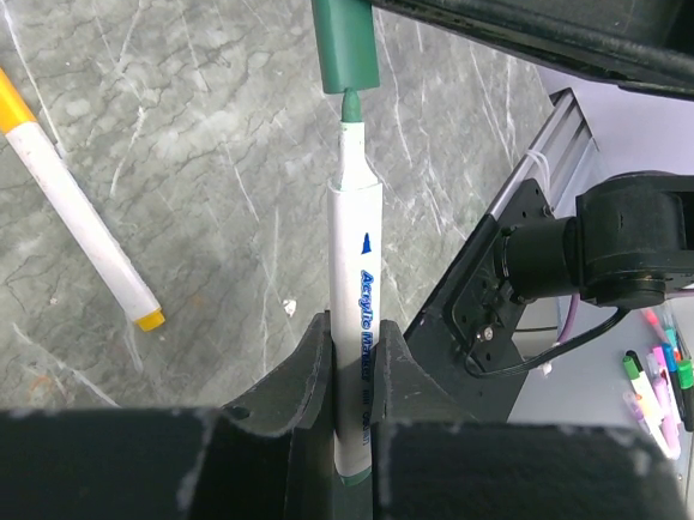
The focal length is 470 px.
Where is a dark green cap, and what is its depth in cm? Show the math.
Pixel: (344, 43)
Edge pixels: (316, 39), (373, 31)
Span in pixels = √((373 − 316)² + (39 − 31)²) = 58 px
Physical span ≈ 1.2 cm
Distance = focal length × physical span / span in pixels = 470 × 1.2 / 58 = 9.7 cm
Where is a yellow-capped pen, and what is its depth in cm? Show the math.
Pixel: (78, 211)
Edge pixels: (57, 213), (84, 195)
Span in pixels = √((84 − 57)² + (213 − 195)²) = 32 px
Physical span ≈ 1.2 cm
Distance = focal length × physical span / span in pixels = 470 × 1.2 / 32 = 17.6 cm
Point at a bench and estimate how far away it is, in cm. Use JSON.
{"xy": [181, 126], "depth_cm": 22.9}
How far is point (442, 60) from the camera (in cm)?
39.5
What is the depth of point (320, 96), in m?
0.294
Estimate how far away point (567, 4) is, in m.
0.088
